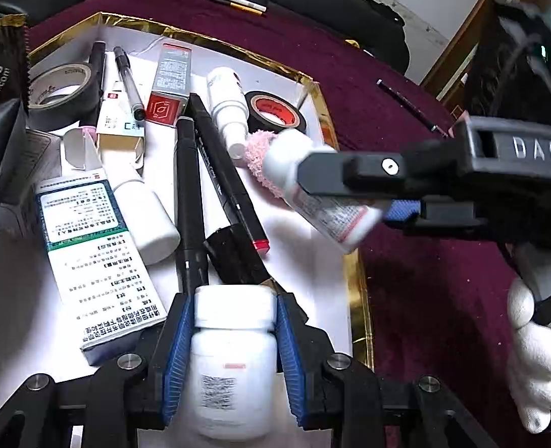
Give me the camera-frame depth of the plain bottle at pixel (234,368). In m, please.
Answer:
That's 0.09 m.
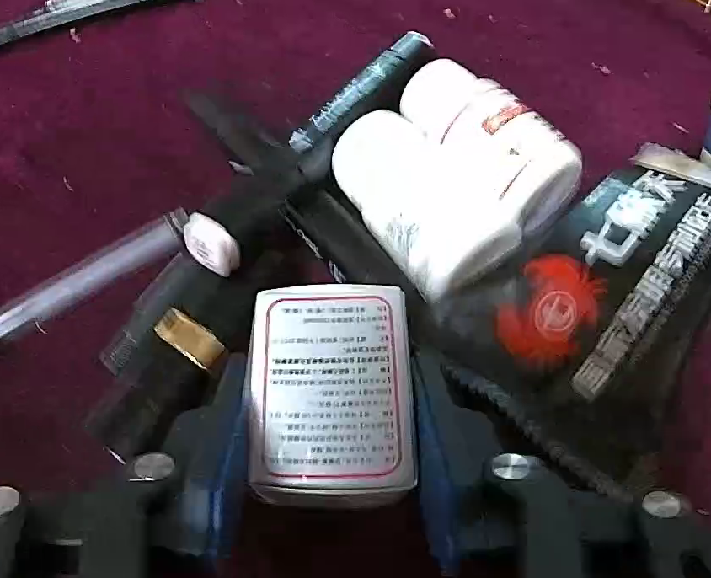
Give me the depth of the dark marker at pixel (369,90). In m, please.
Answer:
That's 0.17 m.
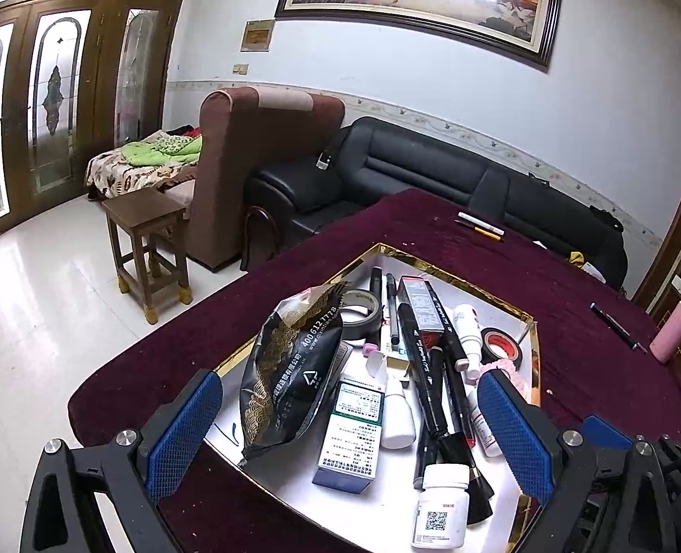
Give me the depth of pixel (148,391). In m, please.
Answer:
That's 0.18 m.
